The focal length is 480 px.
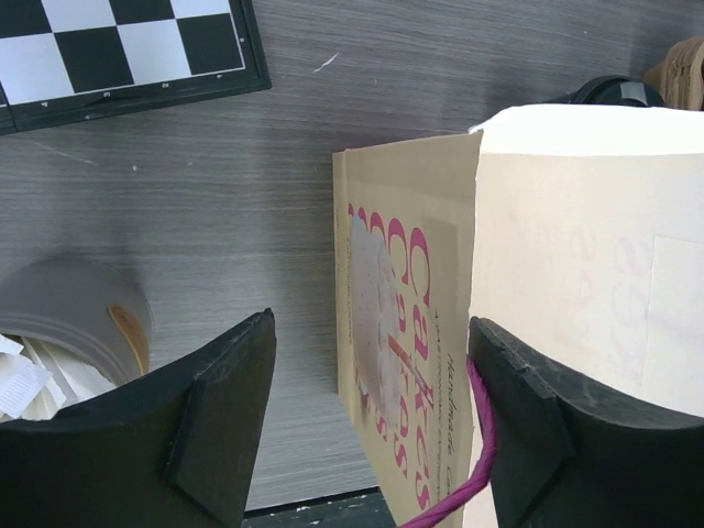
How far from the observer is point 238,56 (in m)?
0.328

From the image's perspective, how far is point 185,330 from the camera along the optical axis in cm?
37.1

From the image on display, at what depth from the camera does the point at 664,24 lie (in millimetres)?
461

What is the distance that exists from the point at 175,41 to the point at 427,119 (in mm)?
200

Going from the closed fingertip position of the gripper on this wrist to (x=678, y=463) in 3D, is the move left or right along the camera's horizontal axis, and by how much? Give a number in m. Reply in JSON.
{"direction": "right", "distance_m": 0.029}

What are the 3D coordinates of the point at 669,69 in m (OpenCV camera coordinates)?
(0.286, -0.175, 0.410)

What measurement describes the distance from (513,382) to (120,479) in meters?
0.073

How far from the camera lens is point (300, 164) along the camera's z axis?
0.375m

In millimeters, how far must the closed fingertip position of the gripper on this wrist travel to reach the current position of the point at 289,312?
252

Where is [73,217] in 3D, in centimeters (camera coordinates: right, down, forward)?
(-19.0, -3.2, 33.4)

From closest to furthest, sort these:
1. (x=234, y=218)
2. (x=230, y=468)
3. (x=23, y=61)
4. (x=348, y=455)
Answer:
(x=230, y=468), (x=23, y=61), (x=234, y=218), (x=348, y=455)

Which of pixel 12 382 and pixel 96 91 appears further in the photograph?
pixel 96 91

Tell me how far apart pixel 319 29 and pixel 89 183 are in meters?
0.199

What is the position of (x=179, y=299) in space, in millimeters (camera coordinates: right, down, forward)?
(-129, 27, 365)

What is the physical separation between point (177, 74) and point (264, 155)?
8.0cm

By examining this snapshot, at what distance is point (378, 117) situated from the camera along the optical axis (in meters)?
0.387

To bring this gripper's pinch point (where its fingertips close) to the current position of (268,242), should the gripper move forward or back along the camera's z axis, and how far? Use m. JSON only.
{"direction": "forward", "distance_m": 0.229}

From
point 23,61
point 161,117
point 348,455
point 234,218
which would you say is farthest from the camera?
point 348,455

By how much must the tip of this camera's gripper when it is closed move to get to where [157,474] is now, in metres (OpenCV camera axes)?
(-0.035, 0.013, -0.077)

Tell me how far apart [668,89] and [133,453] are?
50.4 cm

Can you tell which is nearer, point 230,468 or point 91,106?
point 230,468

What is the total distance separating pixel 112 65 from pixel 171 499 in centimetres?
30.8

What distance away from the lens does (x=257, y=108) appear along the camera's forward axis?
1.173 feet

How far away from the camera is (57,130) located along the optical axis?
1.054 ft

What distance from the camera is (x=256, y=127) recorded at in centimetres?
35.9

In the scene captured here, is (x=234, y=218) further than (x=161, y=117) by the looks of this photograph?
Yes

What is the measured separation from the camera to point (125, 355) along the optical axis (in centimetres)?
24.5
